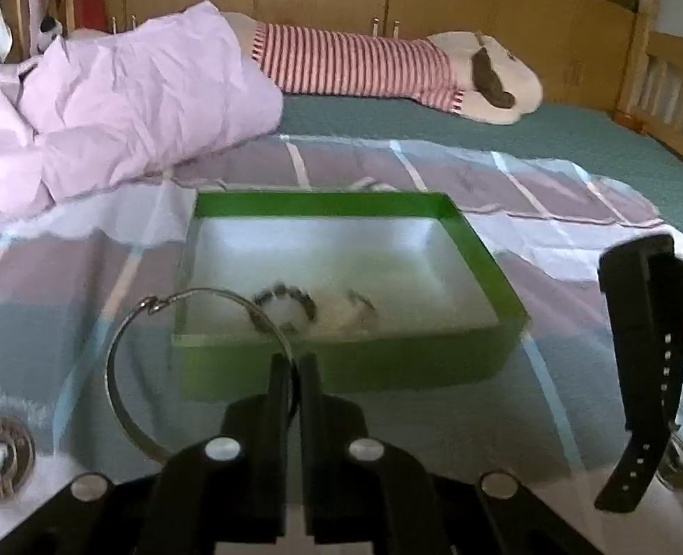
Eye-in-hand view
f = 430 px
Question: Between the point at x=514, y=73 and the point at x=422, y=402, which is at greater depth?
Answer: the point at x=514, y=73

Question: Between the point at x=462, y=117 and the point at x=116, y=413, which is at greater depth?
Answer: the point at x=462, y=117

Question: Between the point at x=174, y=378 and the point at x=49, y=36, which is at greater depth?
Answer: the point at x=49, y=36

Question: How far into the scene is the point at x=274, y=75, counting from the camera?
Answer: 91.4 centimeters

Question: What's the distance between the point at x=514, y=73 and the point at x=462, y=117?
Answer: 23.0 centimeters

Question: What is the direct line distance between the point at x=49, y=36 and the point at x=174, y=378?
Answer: 75.8 centimeters

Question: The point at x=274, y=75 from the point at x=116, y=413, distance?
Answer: 85.5 centimeters

